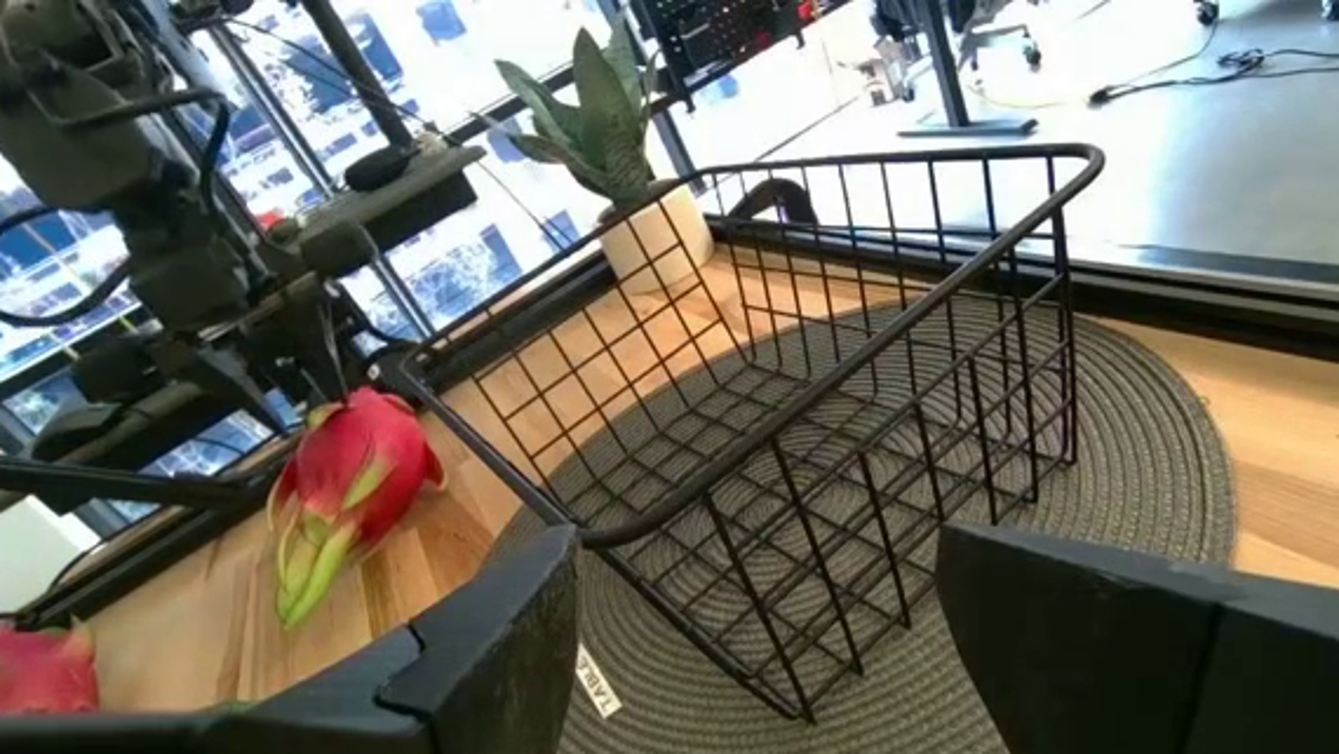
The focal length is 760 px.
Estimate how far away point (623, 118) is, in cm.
65.9
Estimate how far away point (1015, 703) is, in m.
0.085
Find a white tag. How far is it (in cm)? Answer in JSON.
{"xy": [593, 682], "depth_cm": 33.9}
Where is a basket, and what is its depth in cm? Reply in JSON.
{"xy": [717, 372], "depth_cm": 53.5}
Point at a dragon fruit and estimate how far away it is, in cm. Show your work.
Position in the image: (358, 470)
Endpoints: (291, 460), (375, 546)
Apparent size = √((375 − 291)² + (546 − 460)²) = 120 px
Actual size ≈ 8.0 cm
Distance = focal length × actual size / apparent size = 760 × 8.0 / 120 = 50.7 cm
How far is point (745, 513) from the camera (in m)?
0.387
